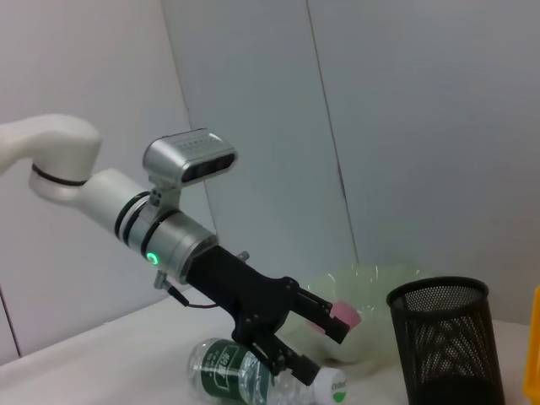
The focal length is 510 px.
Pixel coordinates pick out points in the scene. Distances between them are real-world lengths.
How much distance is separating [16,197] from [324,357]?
569mm

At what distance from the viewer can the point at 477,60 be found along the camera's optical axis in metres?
0.53

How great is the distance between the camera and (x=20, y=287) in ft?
2.73

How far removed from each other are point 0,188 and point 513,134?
740mm

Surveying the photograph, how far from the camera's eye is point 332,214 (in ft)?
2.51

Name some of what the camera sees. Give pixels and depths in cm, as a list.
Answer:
- bottle (245, 375): 49.6 cm

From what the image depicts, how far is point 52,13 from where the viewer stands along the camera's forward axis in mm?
874

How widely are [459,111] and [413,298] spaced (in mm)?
222

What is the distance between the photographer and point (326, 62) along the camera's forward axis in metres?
0.70

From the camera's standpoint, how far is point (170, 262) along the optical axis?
46.9 cm

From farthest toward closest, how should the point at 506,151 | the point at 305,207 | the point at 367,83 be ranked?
the point at 305,207
the point at 367,83
the point at 506,151

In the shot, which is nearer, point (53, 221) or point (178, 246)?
point (178, 246)

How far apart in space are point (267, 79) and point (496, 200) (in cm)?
40.2

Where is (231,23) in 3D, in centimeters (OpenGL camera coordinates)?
(-7.2, 29.6, -84.4)

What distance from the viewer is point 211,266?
0.46 meters

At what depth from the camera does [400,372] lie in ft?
1.72

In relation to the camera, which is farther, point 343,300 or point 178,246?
point 343,300

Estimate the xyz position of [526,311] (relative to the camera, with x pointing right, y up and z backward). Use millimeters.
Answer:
(275, -119, -565)
